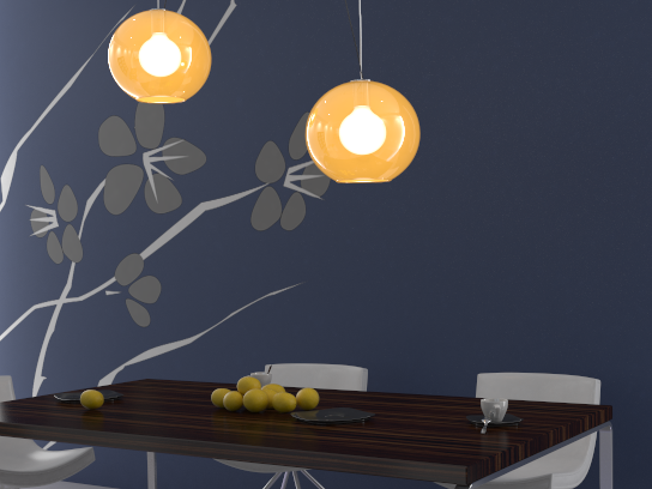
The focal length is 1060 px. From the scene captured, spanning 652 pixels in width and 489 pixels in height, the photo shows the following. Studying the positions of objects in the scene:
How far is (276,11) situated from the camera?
538cm

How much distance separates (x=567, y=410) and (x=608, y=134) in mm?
1522

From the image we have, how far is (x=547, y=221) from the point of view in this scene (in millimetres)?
4607

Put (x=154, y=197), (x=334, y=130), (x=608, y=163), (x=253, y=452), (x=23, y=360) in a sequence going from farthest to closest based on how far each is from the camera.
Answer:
1. (x=23, y=360)
2. (x=154, y=197)
3. (x=608, y=163)
4. (x=334, y=130)
5. (x=253, y=452)

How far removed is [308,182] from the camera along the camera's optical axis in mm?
5276

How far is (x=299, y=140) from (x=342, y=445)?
2676mm

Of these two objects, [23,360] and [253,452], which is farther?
[23,360]

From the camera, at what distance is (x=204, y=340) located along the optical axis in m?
5.64

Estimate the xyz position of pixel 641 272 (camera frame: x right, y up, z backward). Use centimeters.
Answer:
(131, -12, -438)

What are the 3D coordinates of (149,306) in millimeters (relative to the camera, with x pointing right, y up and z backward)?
(-971, -341, -5848)

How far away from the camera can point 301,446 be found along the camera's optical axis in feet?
9.34

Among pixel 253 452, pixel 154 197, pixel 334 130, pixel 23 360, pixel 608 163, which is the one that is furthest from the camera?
pixel 23 360

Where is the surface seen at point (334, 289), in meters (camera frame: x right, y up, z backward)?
(0.04, -0.22, -5.19)

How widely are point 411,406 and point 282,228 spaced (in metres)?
1.99

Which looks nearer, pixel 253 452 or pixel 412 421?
pixel 253 452

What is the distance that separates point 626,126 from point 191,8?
244cm

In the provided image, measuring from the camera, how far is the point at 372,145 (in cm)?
317

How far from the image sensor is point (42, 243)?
6299 mm

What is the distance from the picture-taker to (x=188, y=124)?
18.7 ft

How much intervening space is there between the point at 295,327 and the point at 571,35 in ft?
6.33

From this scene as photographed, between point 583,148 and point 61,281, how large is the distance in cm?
319

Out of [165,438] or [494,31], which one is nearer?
[165,438]

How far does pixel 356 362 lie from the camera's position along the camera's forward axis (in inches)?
202
